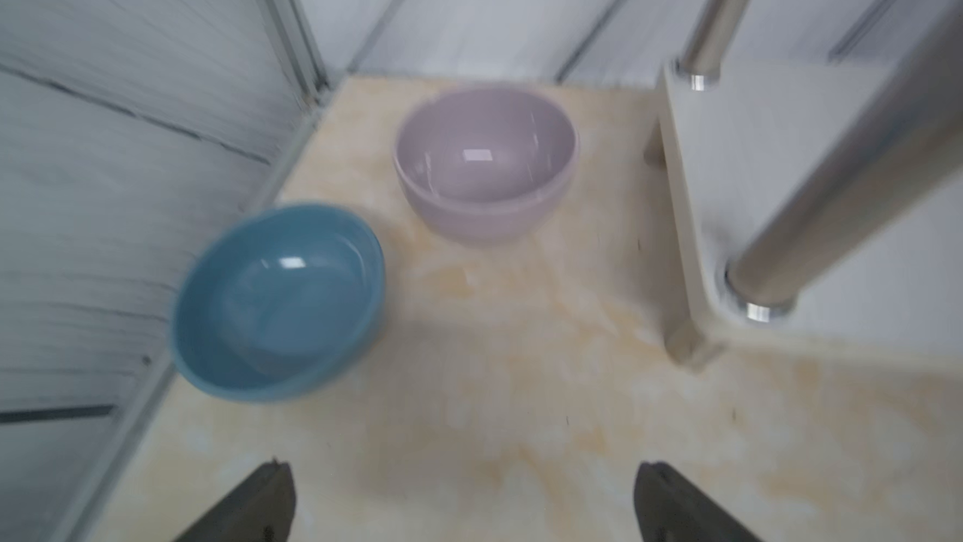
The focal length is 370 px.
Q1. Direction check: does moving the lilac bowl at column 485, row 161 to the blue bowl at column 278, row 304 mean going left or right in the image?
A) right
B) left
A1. B) left

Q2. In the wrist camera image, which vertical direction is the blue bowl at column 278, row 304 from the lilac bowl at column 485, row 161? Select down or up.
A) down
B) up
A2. A) down

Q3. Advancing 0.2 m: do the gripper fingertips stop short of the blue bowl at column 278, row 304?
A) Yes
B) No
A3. B) No

